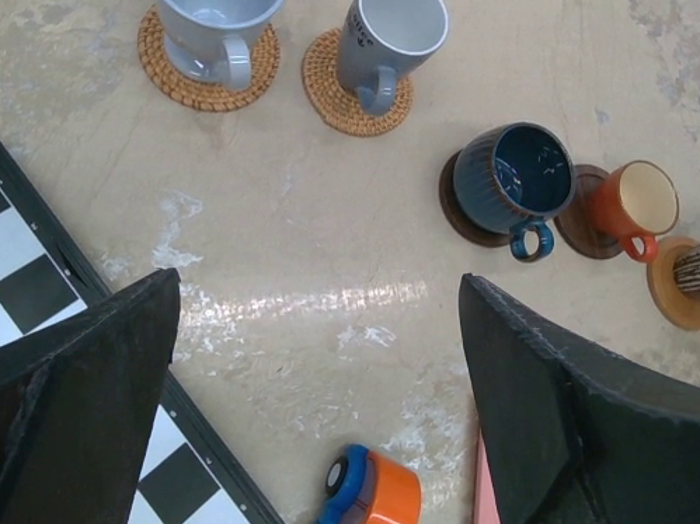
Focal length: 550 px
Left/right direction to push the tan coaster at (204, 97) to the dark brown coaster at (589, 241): right.
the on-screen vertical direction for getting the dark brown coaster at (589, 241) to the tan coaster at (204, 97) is up
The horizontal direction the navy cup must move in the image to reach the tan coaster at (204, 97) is left.
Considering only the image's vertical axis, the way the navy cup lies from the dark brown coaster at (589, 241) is up.
